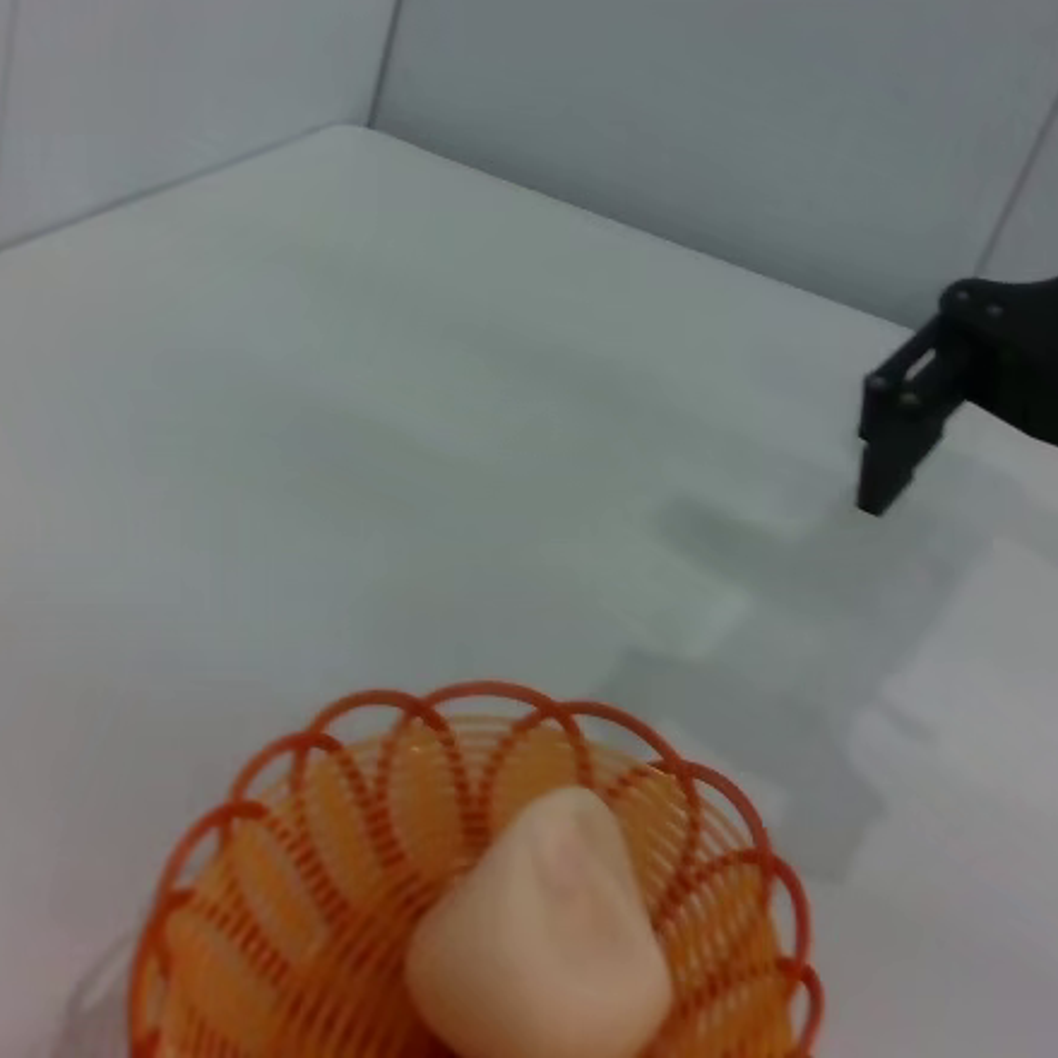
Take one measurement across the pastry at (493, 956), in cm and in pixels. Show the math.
Actual span ≈ 5.2 cm
Opposite edges: (406, 985), (645, 906)
Apparent span = √((645 − 406)² + (985 − 906)²) = 252 px
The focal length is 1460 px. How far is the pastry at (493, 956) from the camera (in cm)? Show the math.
Distance from the camera = focal length × actual span ÷ apparent span = 1460 × 5.2 ÷ 252 = 30.1 cm
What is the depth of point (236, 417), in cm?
56.0
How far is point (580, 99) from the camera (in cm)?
91.4
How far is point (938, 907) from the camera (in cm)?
42.5
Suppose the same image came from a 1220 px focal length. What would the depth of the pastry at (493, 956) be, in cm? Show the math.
Distance from the camera = focal length × actual span ÷ apparent span = 1220 × 5.2 ÷ 252 = 25.2 cm
